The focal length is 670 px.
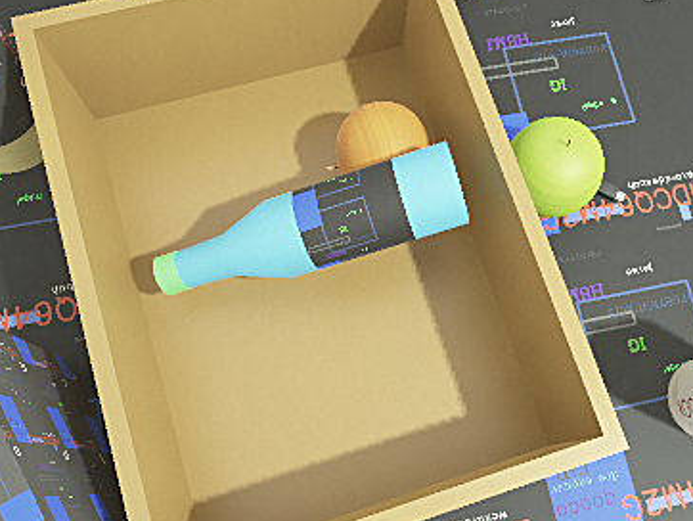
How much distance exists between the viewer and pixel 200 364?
20.84 inches

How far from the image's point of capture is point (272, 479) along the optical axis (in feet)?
1.64

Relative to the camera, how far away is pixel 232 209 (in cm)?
57.2

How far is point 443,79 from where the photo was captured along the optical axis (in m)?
0.53

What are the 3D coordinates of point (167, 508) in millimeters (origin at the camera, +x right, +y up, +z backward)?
(-115, -160, -424)

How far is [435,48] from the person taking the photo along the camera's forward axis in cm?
53.0

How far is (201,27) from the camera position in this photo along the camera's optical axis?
53.1 centimetres

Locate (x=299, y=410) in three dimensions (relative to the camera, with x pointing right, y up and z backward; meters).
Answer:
(-0.037, -0.118, -0.517)

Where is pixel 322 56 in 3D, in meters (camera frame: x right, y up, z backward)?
(-0.020, 0.176, -0.605)

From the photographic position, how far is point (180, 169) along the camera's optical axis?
22.96 inches

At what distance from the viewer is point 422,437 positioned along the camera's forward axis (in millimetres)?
510

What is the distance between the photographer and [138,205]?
572 millimetres
